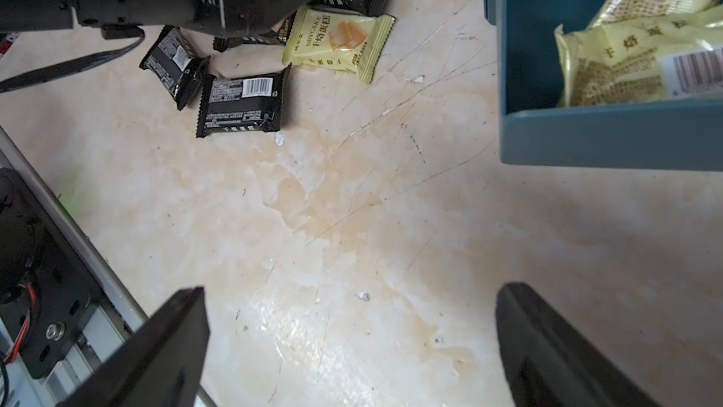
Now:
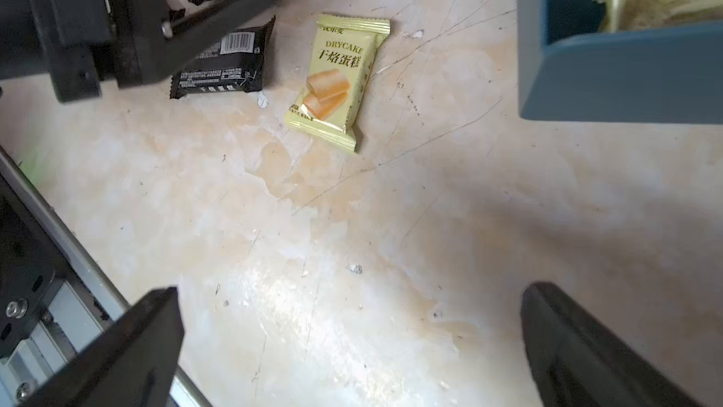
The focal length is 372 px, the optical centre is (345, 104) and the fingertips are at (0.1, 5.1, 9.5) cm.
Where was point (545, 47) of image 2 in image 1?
[503, 118]
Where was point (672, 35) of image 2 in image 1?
[609, 111]
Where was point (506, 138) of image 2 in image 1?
[499, 175]
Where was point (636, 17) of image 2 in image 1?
[589, 83]
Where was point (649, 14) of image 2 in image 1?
[600, 79]
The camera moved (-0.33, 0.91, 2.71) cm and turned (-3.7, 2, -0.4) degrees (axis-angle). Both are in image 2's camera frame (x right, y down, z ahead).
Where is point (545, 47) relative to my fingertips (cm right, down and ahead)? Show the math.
Match in image 1: (503, 118)
Lens distortion: small
Corrected for the turn = (503, 118) rotated by (3.7, -2, 0.4) degrees = (488, 95)
Parallax in x = 488 - 545 = -57 px
Pixels from centre = 488 - 345 = 143 px
Depth = (focal length × move right - pixels from centre × move ahead) / parallax = (372 × (-0.33) - 143 × 2.71) / (-57) = (-122.76 - 387.53) / (-57) = -510.29 / (-57) = 9.0 cm
Right of the camera = (x - centre x) × depth / focal length = (545 - 345) × 9.0 / 372 = 4.8 cm
Down from the camera = (y - centre y) × depth / focal length = (47 - 104) × 9.0 / 372 = -1.4 cm
Offset = (right, down, depth) - fingertips = (4.8, -1.4, 9.0) - (0.1, 5.1, 9.5) = (4.7, -6.5, -0.5) cm
Is that point where the fingertips would close? no
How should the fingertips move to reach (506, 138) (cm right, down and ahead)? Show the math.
Match in image 1: (499, 175)
Lens distortion: small
Corrected for the turn = (499, 175) rotated by (3.7, -2, 0.4) degrees = (482, 151)
Parallax in x = 482 - 506 = -24 px
Pixels from centre = 482 - 345 = 137 px
Depth = (focal length × move right - pixels from centre × move ahead) / parallax = (372 × (-0.33) - 137 × 2.71) / (-24) = (-122.76 - 371.27) / (-24) = -494.03 / (-24) = 20.6 cm
Right of the camera ≈ 8.9 cm
Down from the camera ≈ 1.7 cm
Offset = (right, down, depth) - fingertips = (8.9, 1.7, 20.6) - (0.1, 5.1, 9.5) = (8.8, -3.4, 11.1) cm
Is that point where the fingertips would close? no
